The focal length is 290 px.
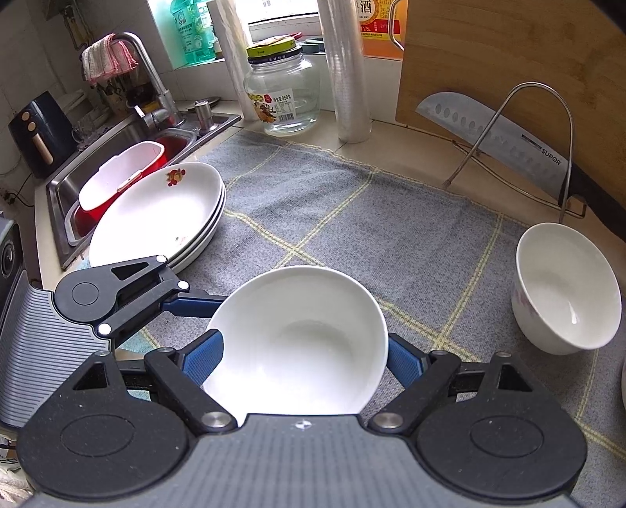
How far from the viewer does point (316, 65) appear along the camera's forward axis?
38.4 cm

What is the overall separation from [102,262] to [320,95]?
1.349 ft

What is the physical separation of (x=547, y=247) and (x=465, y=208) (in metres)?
0.104

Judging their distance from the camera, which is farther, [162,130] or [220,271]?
[162,130]

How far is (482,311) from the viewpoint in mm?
205

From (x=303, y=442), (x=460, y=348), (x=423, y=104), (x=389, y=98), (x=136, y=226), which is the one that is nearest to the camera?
(x=303, y=442)

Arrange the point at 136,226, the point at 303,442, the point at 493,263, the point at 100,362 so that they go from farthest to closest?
the point at 136,226 > the point at 493,263 > the point at 100,362 > the point at 303,442

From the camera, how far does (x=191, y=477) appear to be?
39mm

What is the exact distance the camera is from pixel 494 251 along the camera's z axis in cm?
23.4

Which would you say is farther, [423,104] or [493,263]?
[423,104]

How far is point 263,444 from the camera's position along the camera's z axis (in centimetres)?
4.9

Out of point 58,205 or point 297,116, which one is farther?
point 58,205

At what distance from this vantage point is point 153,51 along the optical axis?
0.592 metres

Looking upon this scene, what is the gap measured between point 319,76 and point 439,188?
25.4cm

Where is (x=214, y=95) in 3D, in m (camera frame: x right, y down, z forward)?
(-0.222, -0.437, 0.617)

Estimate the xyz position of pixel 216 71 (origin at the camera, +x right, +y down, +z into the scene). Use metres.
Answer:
(-0.202, -0.461, 0.548)

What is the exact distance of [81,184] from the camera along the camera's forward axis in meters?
0.737

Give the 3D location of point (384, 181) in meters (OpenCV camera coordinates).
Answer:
(0.092, -0.098, 0.311)

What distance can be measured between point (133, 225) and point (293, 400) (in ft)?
1.013

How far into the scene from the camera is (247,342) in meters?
0.175

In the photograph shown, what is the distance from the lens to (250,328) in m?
0.176

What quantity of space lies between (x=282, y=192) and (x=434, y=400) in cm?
28.8

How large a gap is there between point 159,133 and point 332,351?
66.9 centimetres
